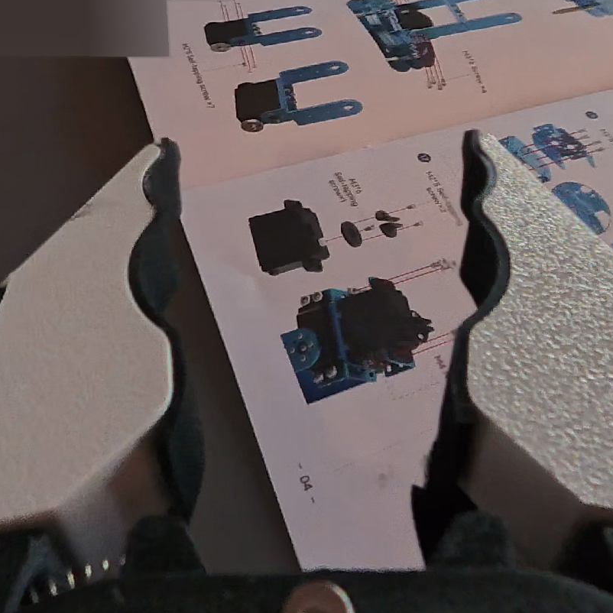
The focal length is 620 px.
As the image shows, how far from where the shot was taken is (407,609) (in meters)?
0.057

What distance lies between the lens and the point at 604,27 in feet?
0.886

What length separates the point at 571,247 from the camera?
0.315ft

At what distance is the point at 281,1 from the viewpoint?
263mm

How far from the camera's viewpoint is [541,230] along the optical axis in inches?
3.90

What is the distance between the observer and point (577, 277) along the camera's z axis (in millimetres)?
91

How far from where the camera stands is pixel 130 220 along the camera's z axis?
0.104m
